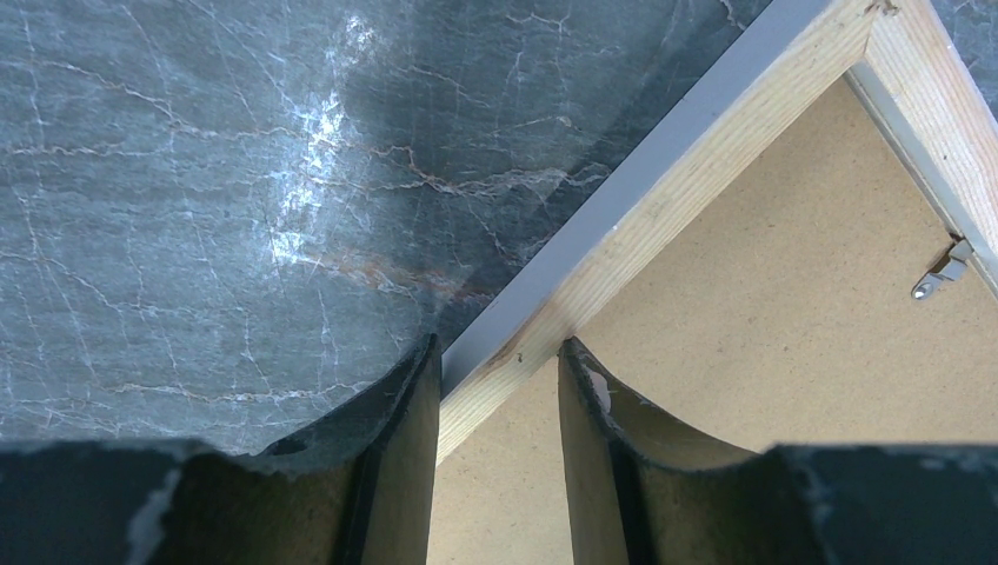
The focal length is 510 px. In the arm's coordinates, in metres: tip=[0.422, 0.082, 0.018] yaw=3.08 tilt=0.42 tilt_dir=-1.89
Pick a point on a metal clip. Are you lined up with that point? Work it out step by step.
Metal clip: at (947, 271)
Where the gripper would land: (500, 348)
Gap right in the image: about 0.135 m
Gap up in the image: about 0.019 m
Image right, in the arm's axes = (cos(yaw), sin(yaw)) = (cos(3.08), sin(3.08)) = (-0.998, 0.062)
Image up, in the arm's axes = (-sin(yaw), cos(yaw)) = (-0.062, -0.998)
Move = gap right * image right + gap up * image up = 0.135 * (-0.998, 0.062) + 0.019 * (-0.062, -0.998) = (-0.136, -0.011) m
Goal = tip + move = (0.422, 0.082) + (-0.136, -0.011) = (0.286, 0.071) m
Length of the move = sqrt((-0.136)^2 + (-0.011)^2) = 0.136 m
Lined up (within 0.02 m)? 0.136 >= 0.02, so no
